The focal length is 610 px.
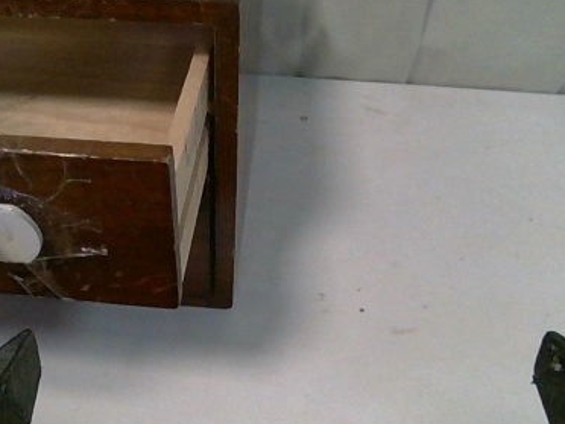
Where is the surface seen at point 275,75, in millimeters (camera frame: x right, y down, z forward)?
(-8, -152, 674)

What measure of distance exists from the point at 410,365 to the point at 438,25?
1.238 ft

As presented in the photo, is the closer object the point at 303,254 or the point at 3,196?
the point at 3,196

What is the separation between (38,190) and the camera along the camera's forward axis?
21.2 centimetres

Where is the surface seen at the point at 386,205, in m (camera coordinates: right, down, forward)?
(0.086, -0.005, 0.514)

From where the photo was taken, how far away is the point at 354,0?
60.5 centimetres

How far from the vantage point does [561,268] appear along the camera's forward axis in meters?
0.47

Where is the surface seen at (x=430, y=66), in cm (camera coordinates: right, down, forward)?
(15.5, -15.4, 65.5)

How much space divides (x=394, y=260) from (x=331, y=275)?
0.05 meters

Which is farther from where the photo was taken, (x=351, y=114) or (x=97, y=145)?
(x=351, y=114)

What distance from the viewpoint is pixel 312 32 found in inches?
24.89

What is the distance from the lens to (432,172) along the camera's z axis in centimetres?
55.5

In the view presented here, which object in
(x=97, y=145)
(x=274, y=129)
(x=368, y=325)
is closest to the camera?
(x=97, y=145)

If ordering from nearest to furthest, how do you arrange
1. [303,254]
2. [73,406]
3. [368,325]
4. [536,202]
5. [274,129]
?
1. [73,406]
2. [368,325]
3. [303,254]
4. [536,202]
5. [274,129]

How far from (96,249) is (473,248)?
0.33 meters

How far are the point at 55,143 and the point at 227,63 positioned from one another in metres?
0.11

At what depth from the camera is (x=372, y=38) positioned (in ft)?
2.08

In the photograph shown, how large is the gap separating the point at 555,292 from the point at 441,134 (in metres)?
0.21

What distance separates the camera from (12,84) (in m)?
0.37

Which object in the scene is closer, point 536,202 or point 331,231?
point 331,231

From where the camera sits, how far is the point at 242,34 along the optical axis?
0.959 ft

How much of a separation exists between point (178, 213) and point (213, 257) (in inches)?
5.61

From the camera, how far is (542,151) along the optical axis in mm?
591
